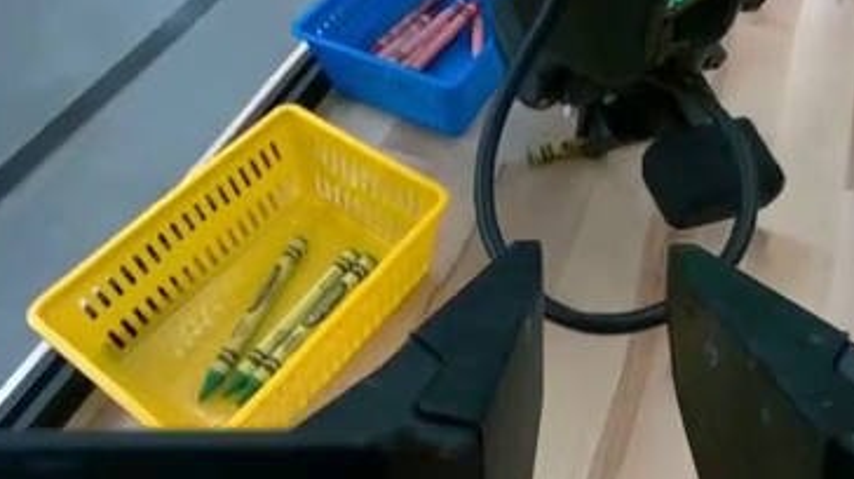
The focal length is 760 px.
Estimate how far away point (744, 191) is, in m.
0.327
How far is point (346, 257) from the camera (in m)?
0.387
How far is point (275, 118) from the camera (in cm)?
38.9
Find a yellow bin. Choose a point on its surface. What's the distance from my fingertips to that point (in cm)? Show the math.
Where the fingertips would meet: at (609, 276), depth: about 11.0 cm
Yellow bin: at (139, 315), depth: about 35.7 cm
Ahead = object depth - fingertip depth = 35.7 - 11.0 = 24.7 cm
Right of the fingertips: about -19.9 cm
Down from the fingertips: about 6.2 cm
Total distance = sqrt(ahead^2 + right^2 + down^2) = sqrt(24.7^2 + (-19.9)^2 + 6.2^2) = 32.3 cm
